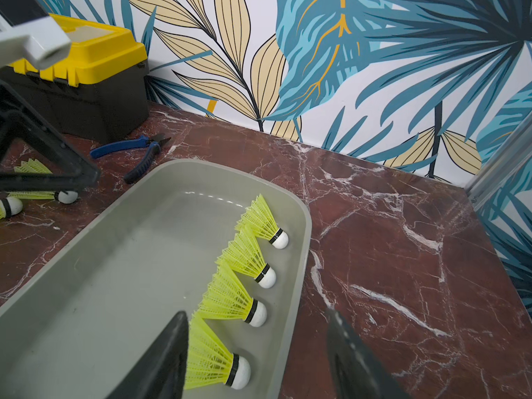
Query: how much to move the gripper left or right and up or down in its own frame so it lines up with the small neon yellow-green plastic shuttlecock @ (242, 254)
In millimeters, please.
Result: 20mm left and 116mm down.
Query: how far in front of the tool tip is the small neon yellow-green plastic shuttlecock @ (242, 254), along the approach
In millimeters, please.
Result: 170mm.
